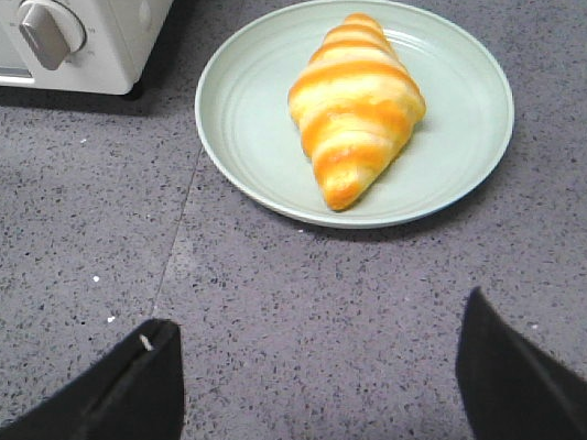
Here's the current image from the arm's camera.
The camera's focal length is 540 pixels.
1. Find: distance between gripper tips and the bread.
0.216m.
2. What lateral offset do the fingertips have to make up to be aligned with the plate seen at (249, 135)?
Left by 0.042m.
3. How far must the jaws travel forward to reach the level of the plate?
0.249m.
